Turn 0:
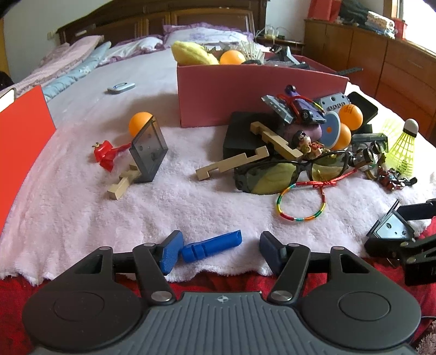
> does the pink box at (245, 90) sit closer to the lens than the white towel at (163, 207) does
No.
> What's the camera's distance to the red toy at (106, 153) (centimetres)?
23.2
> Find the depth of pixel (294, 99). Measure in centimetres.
22.1
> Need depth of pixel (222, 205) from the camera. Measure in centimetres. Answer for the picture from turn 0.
18.3
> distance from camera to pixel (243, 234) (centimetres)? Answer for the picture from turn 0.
16.2
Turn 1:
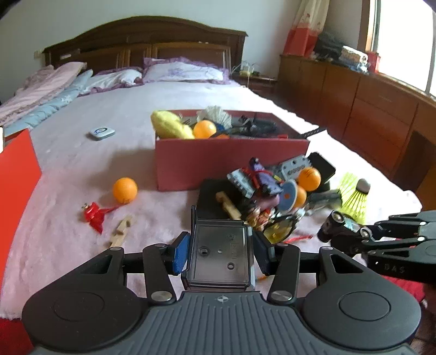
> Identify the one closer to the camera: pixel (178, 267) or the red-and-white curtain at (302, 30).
pixel (178, 267)
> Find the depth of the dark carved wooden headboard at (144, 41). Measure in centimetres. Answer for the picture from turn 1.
143.6
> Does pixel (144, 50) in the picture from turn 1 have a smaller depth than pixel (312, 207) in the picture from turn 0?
No.
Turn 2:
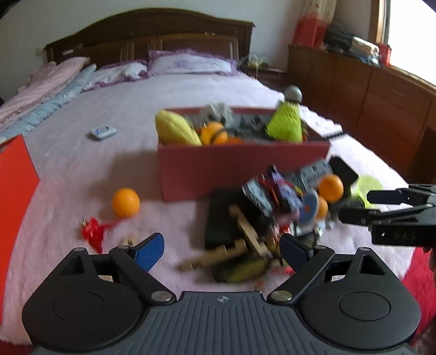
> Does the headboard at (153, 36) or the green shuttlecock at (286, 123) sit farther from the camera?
headboard
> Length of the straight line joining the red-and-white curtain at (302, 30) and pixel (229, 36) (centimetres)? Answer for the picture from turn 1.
77.7
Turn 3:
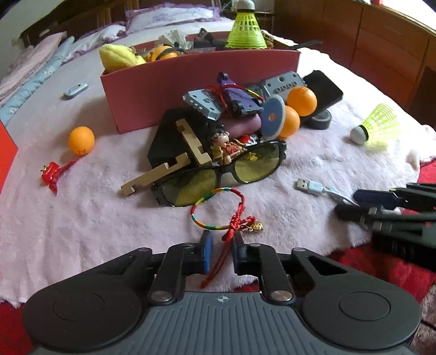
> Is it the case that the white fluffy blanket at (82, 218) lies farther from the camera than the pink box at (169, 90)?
No.
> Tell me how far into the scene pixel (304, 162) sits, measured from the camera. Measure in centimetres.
21.6
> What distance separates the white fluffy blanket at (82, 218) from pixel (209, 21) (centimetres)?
147.5
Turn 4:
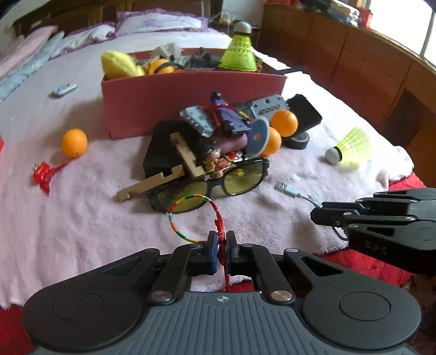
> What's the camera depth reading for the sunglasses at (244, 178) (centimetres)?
22.7
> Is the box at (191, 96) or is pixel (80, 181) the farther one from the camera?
box at (191, 96)
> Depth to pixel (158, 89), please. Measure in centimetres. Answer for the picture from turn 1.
108.9
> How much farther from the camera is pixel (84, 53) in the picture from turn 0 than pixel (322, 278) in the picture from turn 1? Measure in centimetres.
87.7
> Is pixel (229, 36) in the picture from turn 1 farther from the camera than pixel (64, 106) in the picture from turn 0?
Yes.
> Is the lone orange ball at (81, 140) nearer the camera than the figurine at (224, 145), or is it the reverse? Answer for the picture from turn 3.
figurine
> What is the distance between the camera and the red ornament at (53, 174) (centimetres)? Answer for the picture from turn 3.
20.6
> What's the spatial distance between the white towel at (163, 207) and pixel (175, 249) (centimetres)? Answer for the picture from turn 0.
6.1
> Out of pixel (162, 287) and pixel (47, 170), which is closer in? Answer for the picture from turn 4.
pixel (162, 287)
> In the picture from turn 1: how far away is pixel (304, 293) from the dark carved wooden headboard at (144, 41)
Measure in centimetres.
209.3
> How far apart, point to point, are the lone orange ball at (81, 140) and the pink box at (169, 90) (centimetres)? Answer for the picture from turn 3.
13.4
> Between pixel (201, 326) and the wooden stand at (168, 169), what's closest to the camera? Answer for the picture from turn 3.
pixel (201, 326)
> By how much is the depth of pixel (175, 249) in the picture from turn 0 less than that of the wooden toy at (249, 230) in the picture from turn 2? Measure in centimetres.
10.1
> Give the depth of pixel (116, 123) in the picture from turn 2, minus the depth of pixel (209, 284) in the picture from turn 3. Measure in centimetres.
40.1
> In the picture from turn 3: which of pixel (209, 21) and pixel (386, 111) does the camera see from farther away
pixel (209, 21)
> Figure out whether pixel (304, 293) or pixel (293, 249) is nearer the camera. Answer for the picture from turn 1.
pixel (293, 249)
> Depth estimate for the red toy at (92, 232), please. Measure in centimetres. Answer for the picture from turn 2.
22.6
